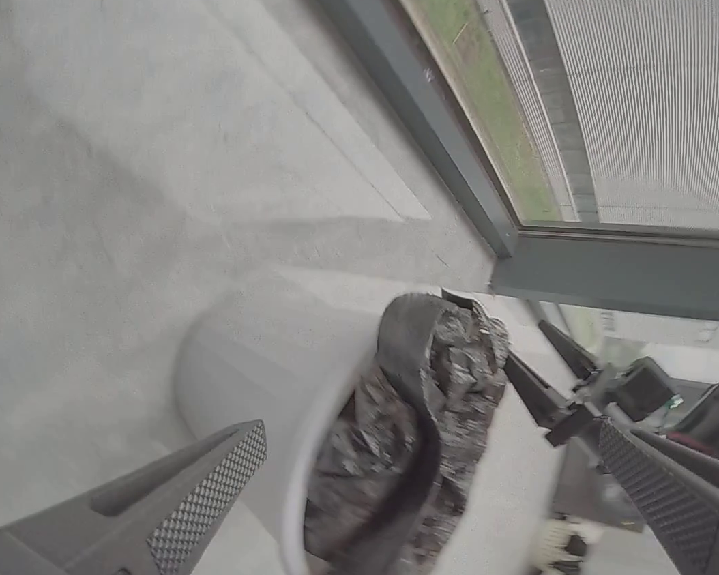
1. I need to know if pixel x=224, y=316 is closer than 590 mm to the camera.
yep
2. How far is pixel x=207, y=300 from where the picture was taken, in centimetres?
roughly 35.9 cm
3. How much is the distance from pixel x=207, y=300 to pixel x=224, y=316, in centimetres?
roughly 3.6 cm
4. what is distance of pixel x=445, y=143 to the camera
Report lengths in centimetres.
roughly 50.8 cm
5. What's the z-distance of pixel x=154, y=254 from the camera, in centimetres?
roughly 31.2 cm
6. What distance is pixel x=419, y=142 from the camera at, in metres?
roughly 0.515 m
